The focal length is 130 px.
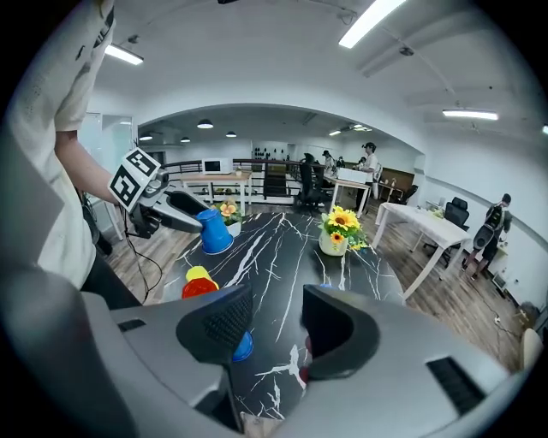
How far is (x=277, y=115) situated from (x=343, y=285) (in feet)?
19.443

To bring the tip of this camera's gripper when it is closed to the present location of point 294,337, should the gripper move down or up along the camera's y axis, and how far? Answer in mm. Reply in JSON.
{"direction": "down", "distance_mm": 195}

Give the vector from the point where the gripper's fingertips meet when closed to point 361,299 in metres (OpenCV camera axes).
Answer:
(0.062, -0.003, -0.039)

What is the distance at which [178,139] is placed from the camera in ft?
13.025

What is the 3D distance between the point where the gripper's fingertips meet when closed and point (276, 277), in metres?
0.284

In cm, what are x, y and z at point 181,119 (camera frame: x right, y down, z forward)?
(-367.6, -397.7, 348.6)

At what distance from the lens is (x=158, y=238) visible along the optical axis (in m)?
1.531

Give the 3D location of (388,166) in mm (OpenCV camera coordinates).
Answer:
(4338, -2189, 3875)

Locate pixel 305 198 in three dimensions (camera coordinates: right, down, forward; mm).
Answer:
(510, -426, 2296)

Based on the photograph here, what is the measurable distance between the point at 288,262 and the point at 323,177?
3.005 metres

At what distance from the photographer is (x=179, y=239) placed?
1591 mm

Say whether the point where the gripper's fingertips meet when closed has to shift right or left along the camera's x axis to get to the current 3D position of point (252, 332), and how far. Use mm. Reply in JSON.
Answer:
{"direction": "left", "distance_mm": 47}

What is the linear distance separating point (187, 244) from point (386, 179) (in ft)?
21.442

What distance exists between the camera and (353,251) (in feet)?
1.627

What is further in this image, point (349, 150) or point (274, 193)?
point (349, 150)

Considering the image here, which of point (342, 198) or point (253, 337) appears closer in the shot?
point (253, 337)

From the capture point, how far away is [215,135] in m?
4.250

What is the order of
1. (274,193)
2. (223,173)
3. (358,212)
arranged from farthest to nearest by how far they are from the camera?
(274,193), (358,212), (223,173)

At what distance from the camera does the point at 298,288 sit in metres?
0.337

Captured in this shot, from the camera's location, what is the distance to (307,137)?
192.82 inches

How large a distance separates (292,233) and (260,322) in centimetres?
40.3

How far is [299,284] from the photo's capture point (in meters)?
0.350

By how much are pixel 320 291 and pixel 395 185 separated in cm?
599.5

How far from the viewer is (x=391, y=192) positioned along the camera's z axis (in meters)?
3.808

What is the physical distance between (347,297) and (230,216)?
0.456m

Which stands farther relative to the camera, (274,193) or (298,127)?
(298,127)

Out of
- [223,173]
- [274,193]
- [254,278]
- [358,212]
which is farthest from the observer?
[274,193]
